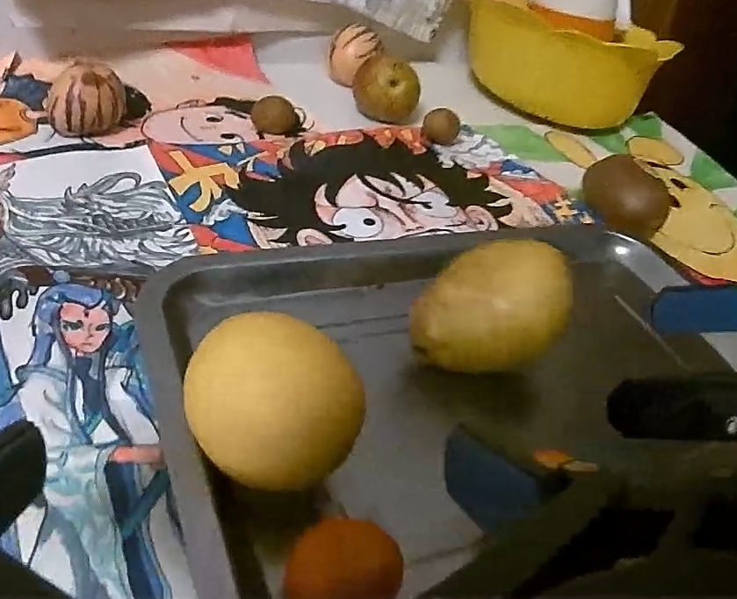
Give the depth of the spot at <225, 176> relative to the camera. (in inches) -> 15 inches
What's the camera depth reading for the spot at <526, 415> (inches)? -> 11 inches
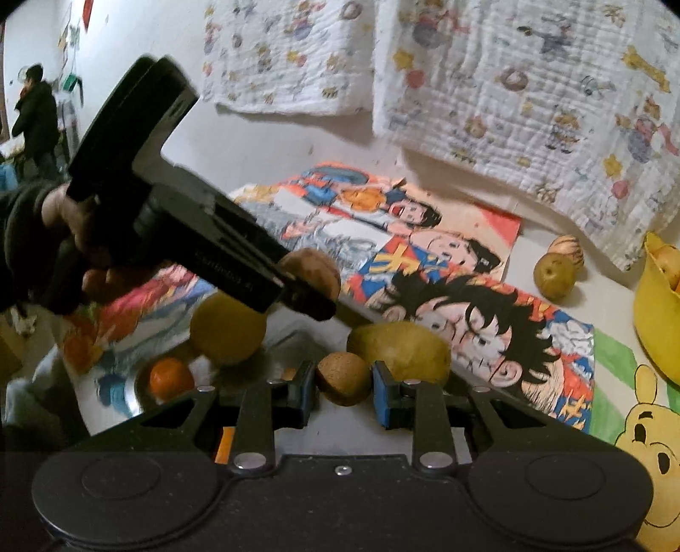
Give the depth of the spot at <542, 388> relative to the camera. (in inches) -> 9 inches
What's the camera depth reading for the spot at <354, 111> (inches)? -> 18 inches
